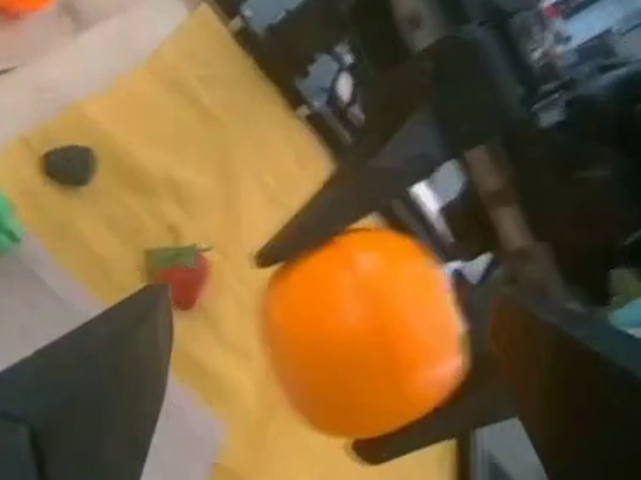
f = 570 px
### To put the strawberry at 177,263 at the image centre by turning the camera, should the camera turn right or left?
Left.

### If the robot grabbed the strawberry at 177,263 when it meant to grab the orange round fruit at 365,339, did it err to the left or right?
Left.

